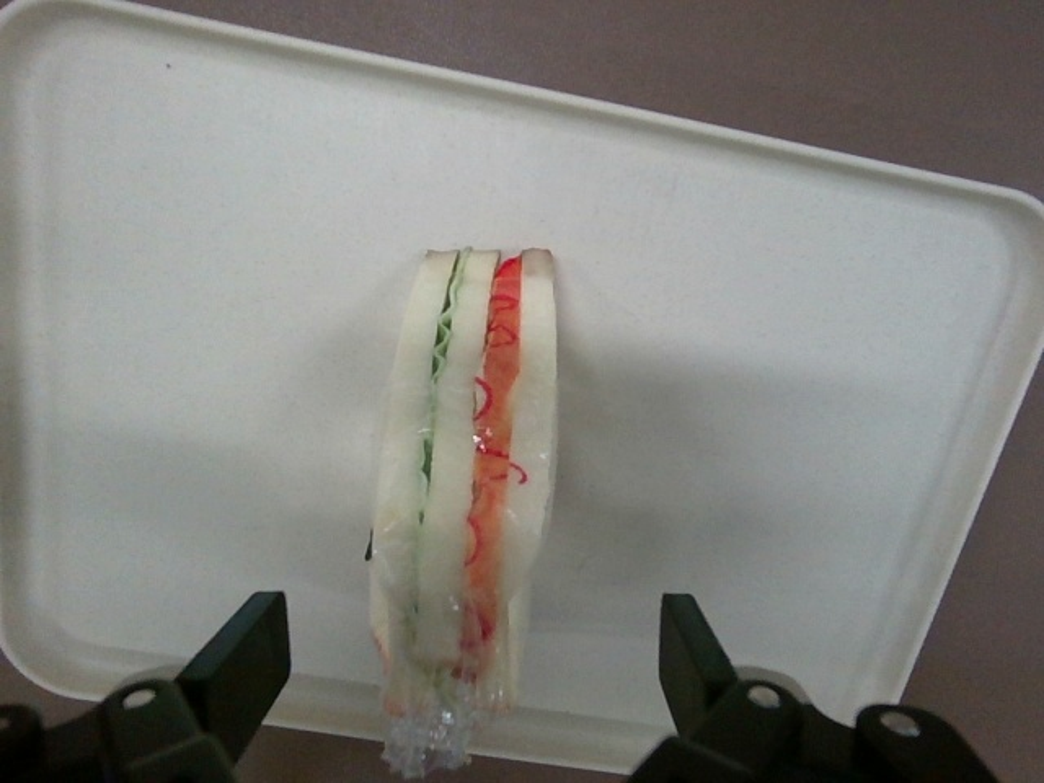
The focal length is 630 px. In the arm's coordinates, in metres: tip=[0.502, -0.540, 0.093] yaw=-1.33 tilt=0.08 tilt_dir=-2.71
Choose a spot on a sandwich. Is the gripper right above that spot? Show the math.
Sandwich: pixel (470, 490)
Spot straight below the gripper: (480, 591)
Offset right in the picture ~ -0.003 m
Offset up in the picture ~ 0.023 m
Picture right, in the arm's axes = (cos(yaw), sin(yaw)) = (cos(-1.33), sin(-1.33)) = (0.238, -0.971)
Picture up, in the arm's axes = (-sin(yaw), cos(yaw)) = (0.971, 0.238)
Move = offset right * picture right + offset up * picture up = -0.003 * (0.238, -0.971) + 0.023 * (0.971, 0.238) = (0.022, 0.008) m
Target = tip + move = (0.502, -0.540) + (0.022, 0.008) = (0.524, -0.532) m
Distance to move = sqrt(0.022**2 + 0.008**2) = 0.023 m
Lined up (within 0.02 m)? 0.023 >= 0.02, so no
